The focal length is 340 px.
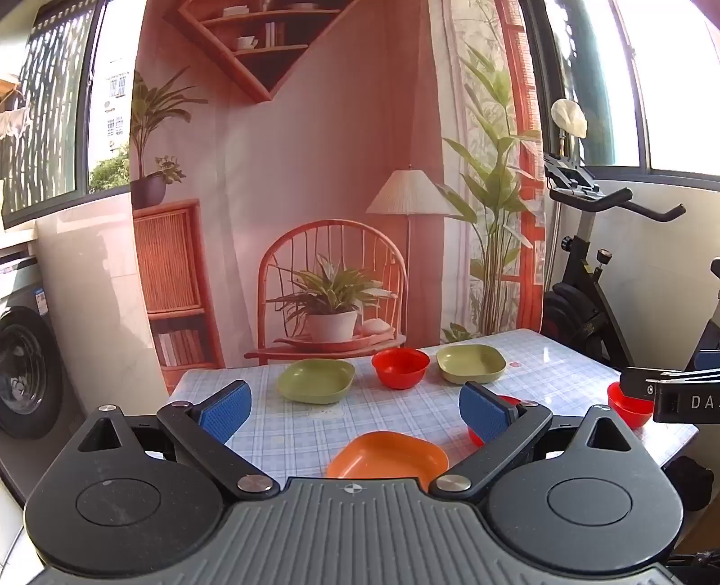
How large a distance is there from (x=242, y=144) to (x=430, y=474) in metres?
0.81

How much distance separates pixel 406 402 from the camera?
60.1cm

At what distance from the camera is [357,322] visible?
3.074ft

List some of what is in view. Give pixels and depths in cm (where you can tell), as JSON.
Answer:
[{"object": "orange plate", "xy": [387, 457], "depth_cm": 44.2}, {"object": "red bowl", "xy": [630, 407]}, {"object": "washing machine", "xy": [27, 360]}]

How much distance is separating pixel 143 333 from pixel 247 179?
778 millimetres

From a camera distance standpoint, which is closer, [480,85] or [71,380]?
[480,85]

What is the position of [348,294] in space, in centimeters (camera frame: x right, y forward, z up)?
(-1.2, 90.8, 2.5)

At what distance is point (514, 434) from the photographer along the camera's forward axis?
0.07 metres

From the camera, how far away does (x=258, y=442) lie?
49.9cm

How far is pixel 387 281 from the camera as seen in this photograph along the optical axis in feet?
3.02

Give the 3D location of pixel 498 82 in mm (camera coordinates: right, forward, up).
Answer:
(446, 801, 683)

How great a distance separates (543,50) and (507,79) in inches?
33.46

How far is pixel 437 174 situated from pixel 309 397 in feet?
2.17

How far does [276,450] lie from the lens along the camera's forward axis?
481 mm

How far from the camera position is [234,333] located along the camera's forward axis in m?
0.88

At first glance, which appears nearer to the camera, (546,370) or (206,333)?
(546,370)

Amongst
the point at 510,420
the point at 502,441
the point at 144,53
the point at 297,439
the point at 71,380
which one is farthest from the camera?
the point at 71,380

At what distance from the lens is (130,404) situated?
1182mm
